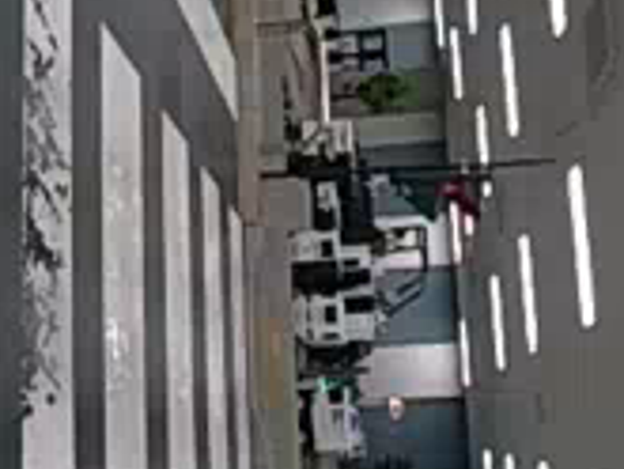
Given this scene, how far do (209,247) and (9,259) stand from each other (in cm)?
289.5

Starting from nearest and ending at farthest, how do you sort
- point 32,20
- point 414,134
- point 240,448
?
point 32,20
point 240,448
point 414,134

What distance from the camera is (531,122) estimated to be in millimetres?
8176

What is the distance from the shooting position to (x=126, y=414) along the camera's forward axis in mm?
3313

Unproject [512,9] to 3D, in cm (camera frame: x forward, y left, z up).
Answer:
(871.5, -201.9, 226.5)

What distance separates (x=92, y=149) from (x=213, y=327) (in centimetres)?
226.9

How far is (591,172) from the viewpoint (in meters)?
6.248

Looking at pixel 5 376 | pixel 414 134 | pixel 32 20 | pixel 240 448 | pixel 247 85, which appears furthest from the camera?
pixel 414 134

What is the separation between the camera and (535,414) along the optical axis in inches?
333.66

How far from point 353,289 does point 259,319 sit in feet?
9.428

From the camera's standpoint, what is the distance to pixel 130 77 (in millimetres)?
3785

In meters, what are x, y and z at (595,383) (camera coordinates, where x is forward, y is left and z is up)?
(6.295, -2.153, -1.148)

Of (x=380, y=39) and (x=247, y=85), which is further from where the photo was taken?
(x=380, y=39)

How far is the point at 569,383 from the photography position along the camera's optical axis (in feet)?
23.322

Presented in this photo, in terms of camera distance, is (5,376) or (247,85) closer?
(5,376)

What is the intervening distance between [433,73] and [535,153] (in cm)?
627.7

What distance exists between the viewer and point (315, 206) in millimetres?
9321

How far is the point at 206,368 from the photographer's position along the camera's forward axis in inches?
192.09

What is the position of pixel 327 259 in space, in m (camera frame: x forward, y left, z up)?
(9.288, -0.157, -0.292)

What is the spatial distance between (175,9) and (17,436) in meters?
3.134

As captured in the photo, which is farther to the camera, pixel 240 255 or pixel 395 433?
pixel 395 433

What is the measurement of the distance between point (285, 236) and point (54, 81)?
5.594 metres

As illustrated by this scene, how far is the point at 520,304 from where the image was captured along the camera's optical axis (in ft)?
30.054
